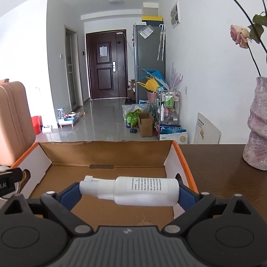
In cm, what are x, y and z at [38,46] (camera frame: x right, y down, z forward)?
(-156.0, -152.5, 191.9)

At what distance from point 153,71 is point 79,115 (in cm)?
173.5

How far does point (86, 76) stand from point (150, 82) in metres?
2.559

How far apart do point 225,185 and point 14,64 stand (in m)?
3.276

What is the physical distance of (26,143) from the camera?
37.7 centimetres

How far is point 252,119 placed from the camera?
31.6 cm

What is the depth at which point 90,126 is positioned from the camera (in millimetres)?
2690

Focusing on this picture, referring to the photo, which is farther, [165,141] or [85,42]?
[85,42]

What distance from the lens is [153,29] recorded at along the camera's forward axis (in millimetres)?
2291

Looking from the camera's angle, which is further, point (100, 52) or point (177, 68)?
point (100, 52)

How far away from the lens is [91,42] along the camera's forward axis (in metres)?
3.810

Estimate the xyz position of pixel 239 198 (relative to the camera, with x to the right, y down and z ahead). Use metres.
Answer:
(0.065, 0.037, 0.070)

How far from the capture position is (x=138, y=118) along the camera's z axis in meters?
2.390

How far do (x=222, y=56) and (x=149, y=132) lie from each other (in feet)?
4.843

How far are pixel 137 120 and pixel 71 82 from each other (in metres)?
2.051

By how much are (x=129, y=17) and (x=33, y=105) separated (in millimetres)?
3484

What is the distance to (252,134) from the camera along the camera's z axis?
0.335 metres

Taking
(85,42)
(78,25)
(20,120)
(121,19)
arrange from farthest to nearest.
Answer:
(85,42) → (121,19) → (78,25) → (20,120)

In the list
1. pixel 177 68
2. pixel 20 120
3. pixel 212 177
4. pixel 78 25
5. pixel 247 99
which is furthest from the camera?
pixel 78 25

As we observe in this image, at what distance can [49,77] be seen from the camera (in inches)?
88.07

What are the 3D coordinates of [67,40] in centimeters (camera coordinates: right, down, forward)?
(-151.6, -225.0, 290.5)

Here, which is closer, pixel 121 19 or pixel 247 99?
pixel 247 99

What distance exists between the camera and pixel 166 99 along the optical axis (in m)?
1.708
